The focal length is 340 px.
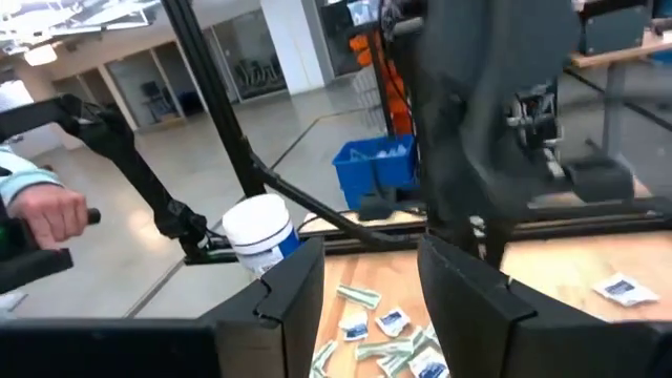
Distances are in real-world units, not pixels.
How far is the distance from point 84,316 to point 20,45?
422.5 centimetres

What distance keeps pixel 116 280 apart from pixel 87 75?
13.191ft

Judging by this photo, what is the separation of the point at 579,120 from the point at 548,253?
2.756 m

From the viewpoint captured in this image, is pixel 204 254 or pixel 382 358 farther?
pixel 204 254

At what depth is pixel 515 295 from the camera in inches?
2.58

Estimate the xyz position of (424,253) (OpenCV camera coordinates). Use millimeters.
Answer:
(26, 19, 100)

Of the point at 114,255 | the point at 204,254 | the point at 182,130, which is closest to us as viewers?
the point at 204,254

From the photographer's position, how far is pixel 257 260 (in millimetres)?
533

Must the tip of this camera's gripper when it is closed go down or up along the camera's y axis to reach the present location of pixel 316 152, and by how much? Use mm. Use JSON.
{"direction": "up", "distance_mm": 418}

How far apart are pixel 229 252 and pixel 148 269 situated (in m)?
2.101

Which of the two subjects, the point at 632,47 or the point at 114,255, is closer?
the point at 632,47

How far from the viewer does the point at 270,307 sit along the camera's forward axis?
0.202 ft

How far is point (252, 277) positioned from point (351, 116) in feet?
13.488

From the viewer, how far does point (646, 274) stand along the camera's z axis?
1.621ft

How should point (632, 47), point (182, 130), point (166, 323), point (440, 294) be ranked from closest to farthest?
point (166, 323) → point (440, 294) → point (632, 47) → point (182, 130)

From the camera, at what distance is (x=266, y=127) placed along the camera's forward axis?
4.873 m

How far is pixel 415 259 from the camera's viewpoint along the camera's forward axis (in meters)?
0.656

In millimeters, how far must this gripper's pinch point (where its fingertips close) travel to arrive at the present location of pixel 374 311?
497

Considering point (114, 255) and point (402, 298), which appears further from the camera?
point (114, 255)

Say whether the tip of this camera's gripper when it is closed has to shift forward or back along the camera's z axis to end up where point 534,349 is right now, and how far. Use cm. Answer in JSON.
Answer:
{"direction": "back", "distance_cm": 5.7}

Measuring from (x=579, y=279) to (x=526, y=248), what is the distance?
99 millimetres

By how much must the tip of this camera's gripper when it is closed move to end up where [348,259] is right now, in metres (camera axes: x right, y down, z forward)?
(0.013, 0.126, 0.599)

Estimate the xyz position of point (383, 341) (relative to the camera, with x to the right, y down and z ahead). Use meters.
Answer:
(0.071, 0.229, 0.511)

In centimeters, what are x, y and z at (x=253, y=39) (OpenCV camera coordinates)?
(-134.1, -243.0, 543.4)

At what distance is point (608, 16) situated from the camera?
1.704m

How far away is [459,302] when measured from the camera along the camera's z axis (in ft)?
0.254

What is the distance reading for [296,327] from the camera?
0.067 meters
